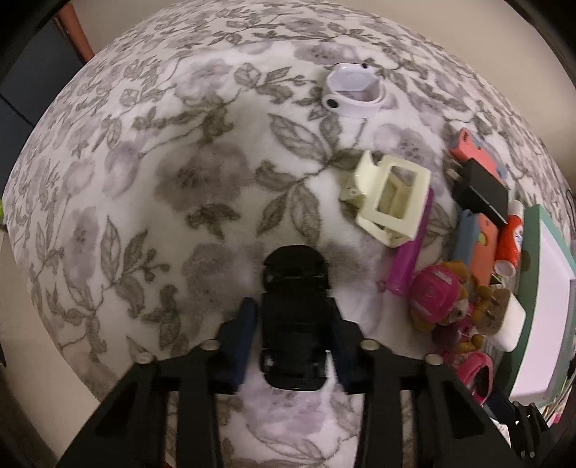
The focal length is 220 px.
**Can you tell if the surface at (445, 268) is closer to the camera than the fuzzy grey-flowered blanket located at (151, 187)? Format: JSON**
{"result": true}

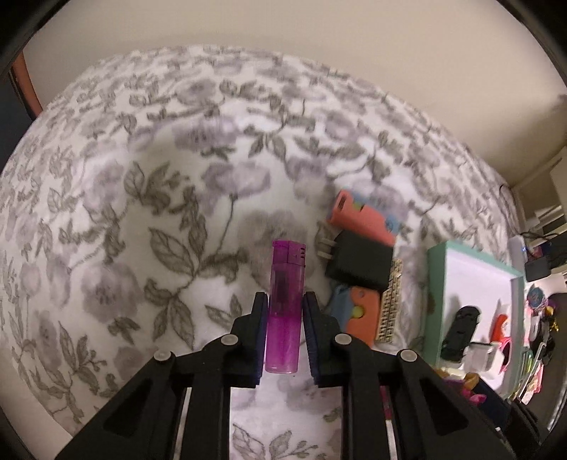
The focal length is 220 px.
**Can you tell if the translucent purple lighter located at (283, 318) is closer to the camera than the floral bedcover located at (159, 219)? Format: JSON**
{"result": true}

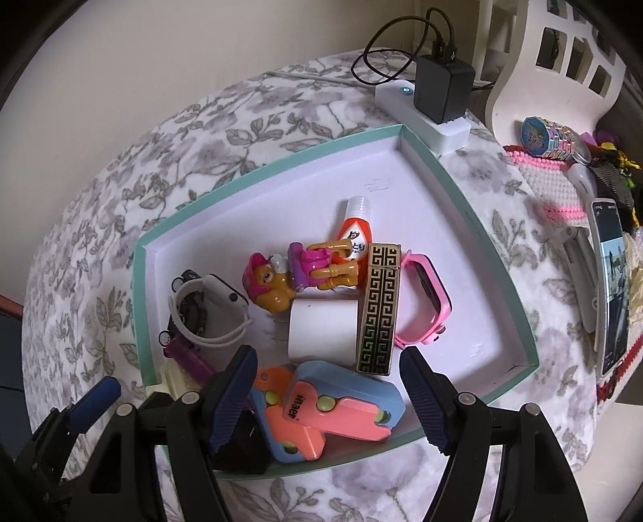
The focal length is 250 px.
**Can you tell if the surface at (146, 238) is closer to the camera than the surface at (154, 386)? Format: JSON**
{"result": false}

